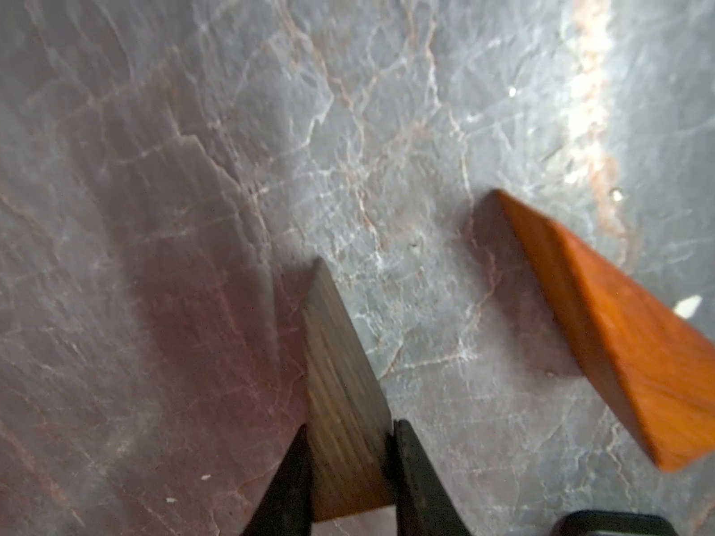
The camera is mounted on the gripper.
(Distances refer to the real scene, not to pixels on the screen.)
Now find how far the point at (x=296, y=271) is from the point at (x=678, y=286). 104 millimetres
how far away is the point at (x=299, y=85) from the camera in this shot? 72 millimetres
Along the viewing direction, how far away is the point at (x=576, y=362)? 92 millimetres
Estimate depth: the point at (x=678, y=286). 81 millimetres
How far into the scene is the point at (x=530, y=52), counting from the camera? 65 millimetres
